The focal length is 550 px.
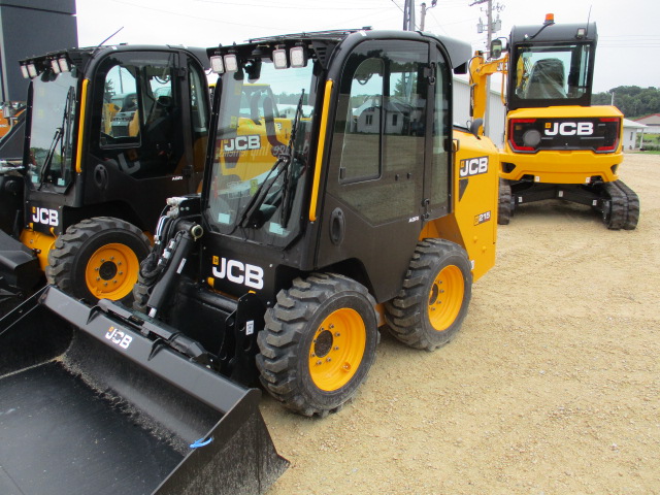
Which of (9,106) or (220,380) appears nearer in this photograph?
(220,380)

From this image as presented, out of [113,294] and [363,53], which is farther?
[113,294]

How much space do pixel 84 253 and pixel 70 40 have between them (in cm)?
747

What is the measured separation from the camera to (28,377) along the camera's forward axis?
127 inches

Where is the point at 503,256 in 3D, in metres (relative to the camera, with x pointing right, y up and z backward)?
(2.13, -0.11, -6.75)

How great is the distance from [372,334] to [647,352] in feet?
7.48

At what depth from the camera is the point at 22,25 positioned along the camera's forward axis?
32.0 ft

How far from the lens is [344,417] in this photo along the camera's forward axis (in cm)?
329

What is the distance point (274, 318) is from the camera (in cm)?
292

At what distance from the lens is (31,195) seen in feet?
16.8

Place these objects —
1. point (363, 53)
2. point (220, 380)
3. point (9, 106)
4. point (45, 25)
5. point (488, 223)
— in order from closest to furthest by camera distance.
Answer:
point (220, 380), point (363, 53), point (488, 223), point (9, 106), point (45, 25)

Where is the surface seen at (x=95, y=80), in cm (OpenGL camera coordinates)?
(-196, 139, -461)

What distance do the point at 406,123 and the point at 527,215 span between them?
6.23 meters

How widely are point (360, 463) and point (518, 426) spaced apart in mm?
991

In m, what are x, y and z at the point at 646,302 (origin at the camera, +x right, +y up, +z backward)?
(2.97, -0.52, -5.18)

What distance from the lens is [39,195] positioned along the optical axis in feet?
16.5

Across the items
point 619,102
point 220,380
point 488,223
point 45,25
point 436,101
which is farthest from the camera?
point 619,102

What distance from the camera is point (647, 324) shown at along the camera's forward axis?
4.67m

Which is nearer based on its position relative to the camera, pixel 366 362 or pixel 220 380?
pixel 220 380

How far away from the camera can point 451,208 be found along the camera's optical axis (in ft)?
13.6

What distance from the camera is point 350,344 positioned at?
3385 millimetres

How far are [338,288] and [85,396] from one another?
154cm

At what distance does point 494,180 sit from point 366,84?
79.7 inches
